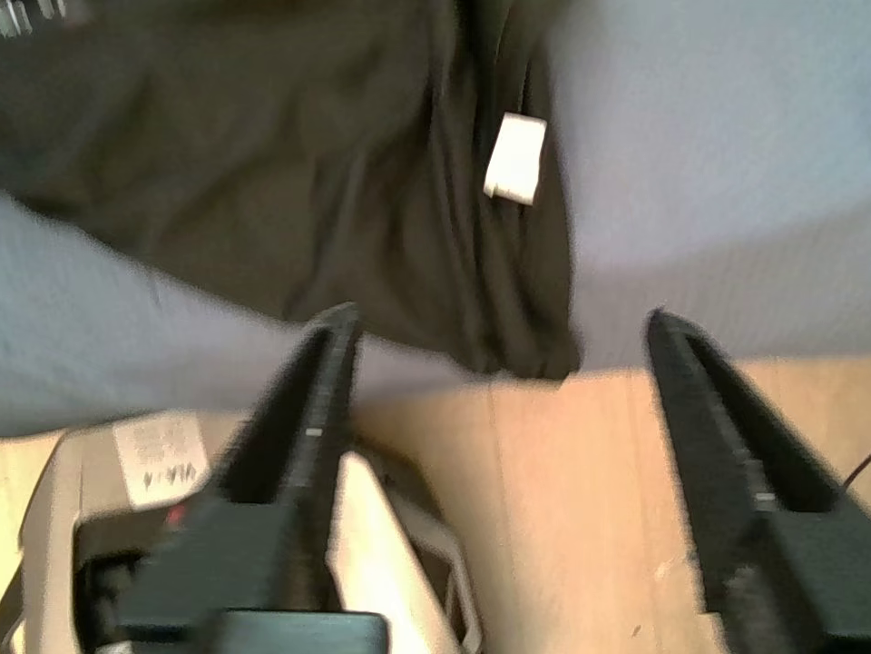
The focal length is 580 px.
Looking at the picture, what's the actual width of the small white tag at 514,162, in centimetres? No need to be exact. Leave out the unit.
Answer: 2
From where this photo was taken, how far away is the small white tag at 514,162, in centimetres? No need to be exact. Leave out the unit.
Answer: 27
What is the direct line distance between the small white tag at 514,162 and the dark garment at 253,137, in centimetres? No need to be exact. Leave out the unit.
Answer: 12
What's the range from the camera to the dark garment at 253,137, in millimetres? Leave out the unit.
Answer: 266
